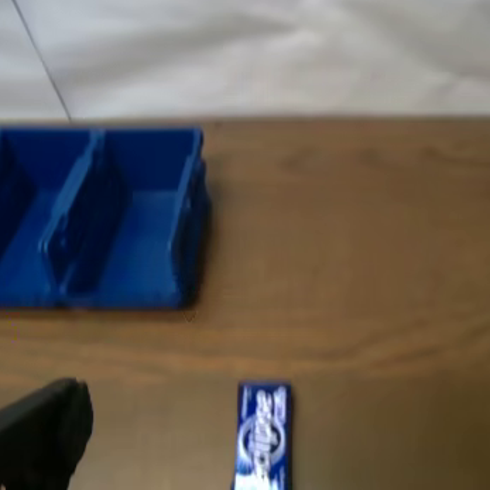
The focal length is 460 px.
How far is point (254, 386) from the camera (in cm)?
33.3
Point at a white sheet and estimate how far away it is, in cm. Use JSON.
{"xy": [161, 47], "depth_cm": 50.3}
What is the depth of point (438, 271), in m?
0.430
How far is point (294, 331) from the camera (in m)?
0.387
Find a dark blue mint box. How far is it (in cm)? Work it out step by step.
Location: (264, 397)
Opposite edges: (237, 436), (290, 436)
Span in pixels = 290 - 237 = 53 px
Physical span ≈ 3.5 cm
Distance = focal length * physical span / span in pixels = 460 * 3.5 / 53 = 30.4 cm
